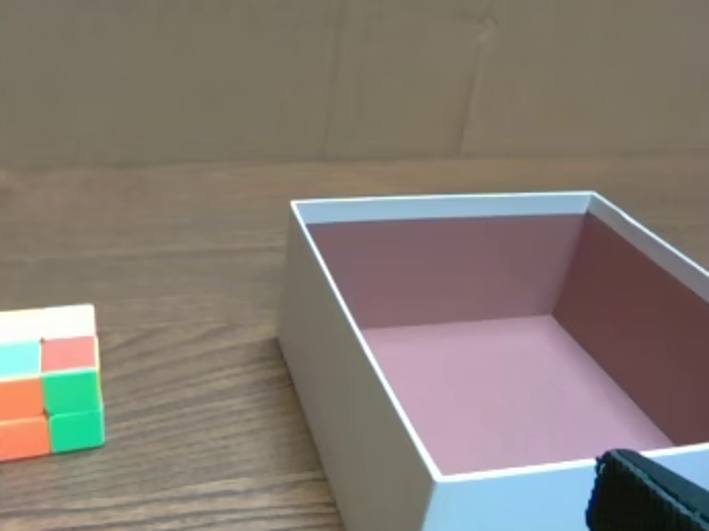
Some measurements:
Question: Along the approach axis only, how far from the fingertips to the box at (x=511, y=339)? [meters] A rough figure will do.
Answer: Around 0.27 meters.

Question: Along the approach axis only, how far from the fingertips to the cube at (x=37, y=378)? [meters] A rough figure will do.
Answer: Around 0.16 meters.

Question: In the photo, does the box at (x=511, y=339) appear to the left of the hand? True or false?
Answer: False.

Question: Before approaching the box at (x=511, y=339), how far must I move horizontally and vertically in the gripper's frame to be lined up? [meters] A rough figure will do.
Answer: 0.15 meters to the right / 0.17 meters down.

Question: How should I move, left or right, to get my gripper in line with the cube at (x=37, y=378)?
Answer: Left.

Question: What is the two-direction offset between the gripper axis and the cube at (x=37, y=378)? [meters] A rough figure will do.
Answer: 0.10 meters to the left / 0.11 meters down.

